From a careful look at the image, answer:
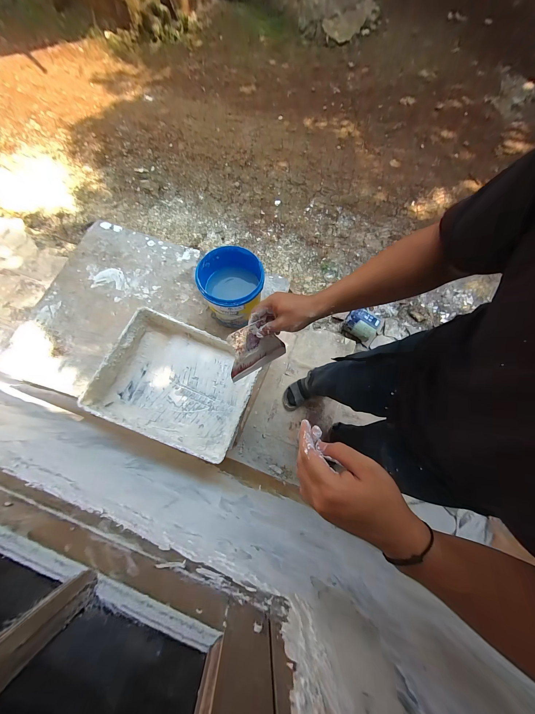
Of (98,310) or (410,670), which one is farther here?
(98,310)

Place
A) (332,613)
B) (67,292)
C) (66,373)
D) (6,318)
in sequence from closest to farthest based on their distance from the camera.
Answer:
(332,613)
(66,373)
(67,292)
(6,318)

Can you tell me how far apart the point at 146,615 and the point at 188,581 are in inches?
2.34

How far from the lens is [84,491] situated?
375 mm

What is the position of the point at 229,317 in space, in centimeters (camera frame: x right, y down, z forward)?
(-10.1, -10.5, 63.5)

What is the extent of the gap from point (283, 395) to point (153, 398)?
67.5 centimetres

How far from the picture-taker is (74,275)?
74.2cm

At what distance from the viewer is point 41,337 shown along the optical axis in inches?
26.50

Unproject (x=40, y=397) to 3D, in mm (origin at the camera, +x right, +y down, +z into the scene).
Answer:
(-733, 130, 769)

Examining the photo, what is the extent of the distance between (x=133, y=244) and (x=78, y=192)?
1.498m

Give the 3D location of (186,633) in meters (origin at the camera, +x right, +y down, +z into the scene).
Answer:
(-0.079, 0.268, 0.231)

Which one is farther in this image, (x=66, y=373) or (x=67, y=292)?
(x=67, y=292)

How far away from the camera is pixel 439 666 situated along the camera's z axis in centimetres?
30.7

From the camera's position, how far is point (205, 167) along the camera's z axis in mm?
1813

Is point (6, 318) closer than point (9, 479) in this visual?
No

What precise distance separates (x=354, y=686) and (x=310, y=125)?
2.770 m

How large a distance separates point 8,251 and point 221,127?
5.807ft

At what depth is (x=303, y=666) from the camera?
0.236 metres

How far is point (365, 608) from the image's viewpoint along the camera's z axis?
0.369m

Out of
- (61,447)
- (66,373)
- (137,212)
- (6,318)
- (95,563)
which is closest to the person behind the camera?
(95,563)

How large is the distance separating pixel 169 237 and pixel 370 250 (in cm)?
136.3

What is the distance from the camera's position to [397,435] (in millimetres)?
498

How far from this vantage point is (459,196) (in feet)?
6.130
